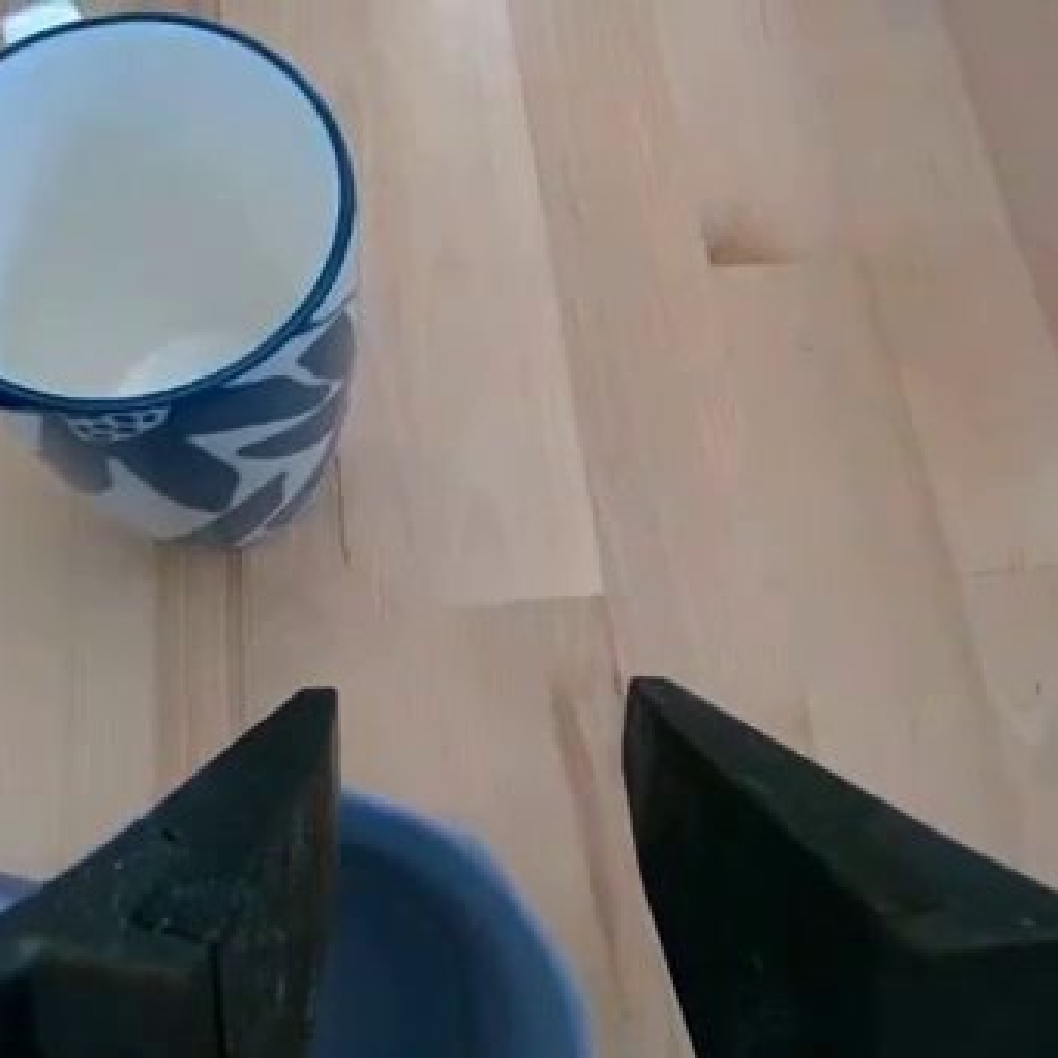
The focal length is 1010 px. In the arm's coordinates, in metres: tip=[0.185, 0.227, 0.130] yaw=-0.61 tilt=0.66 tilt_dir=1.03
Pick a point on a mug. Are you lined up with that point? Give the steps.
Mug: at (125, 187)
Going straight down, the gripper lands at: (464, 812)
Offset right in the picture ≈ -0.073 m
Offset up in the picture ≈ 0.129 m
Picture right, in the arm's axes = (cos(yaw), sin(yaw)) = (cos(-0.61), sin(-0.61)) = (0.820, -0.573)
Picture up, in the arm's axes = (-sin(yaw), cos(yaw)) = (0.573, 0.820)
Move = offset right × picture right + offset up × picture up = -0.073 × (0.820, -0.573) + 0.129 × (0.573, 0.820) = (0.014, 0.148) m
Target = tip + move = (0.185, 0.227) + (0.014, 0.148) = (0.199, 0.375) m
Length of the move = √(0.014² + 0.148²) = 0.149 m
Lined up (within 0.02 m)? 0.149 ≥ 0.02, so no
